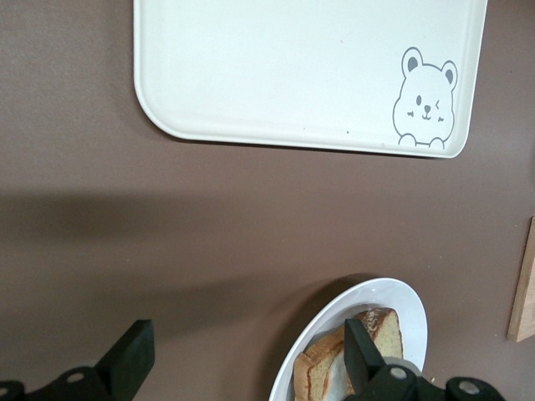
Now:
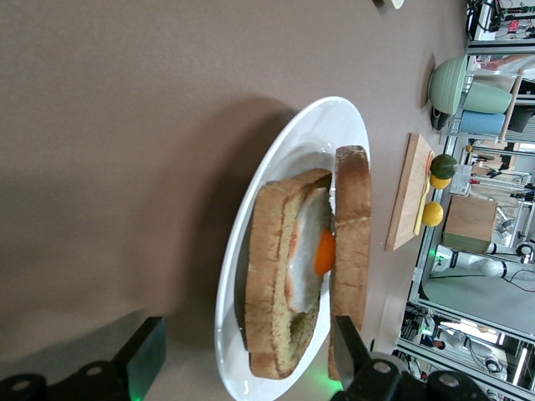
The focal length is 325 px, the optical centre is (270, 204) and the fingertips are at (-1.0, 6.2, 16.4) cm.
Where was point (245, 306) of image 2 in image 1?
out of view
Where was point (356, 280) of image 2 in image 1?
out of view
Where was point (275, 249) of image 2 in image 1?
[306, 395]
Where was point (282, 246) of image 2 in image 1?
[313, 391]
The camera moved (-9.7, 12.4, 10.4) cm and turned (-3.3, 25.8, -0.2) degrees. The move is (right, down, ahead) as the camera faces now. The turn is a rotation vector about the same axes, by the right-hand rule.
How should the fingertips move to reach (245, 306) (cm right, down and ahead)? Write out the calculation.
Same point in image 1: out of view, so can't triangulate
Estimated depth ≈ 17.3 cm
Right of the camera = (x - centre x) × depth / focal length = (245 - 270) × 17.3 / 325 = -1.3 cm
Down from the camera = (y - centre y) × depth / focal length = (306 - 204) × 17.3 / 325 = 5.4 cm
From the fingertips = (right, down, depth) - fingertips = (-1.3, 5.4, 17.3) - (-1.0, 6.2, 16.4) = (-0.3, -0.8, 0.9) cm
Between the fingers? maybe
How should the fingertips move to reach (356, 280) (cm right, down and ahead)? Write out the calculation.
Same point in image 1: out of view, so can't triangulate
Estimated depth ≈ 18.7 cm
Right of the camera = (x - centre x) × depth / focal length = (356 - 270) × 18.7 / 325 = 4.9 cm
Down from the camera = (y - centre y) × depth / focal length = (280 - 204) × 18.7 / 325 = 4.4 cm
From the fingertips = (right, down, depth) - fingertips = (4.9, 4.4, 18.7) - (-1.0, 6.2, 16.4) = (5.9, -1.8, 2.3) cm
Between the fingers? no
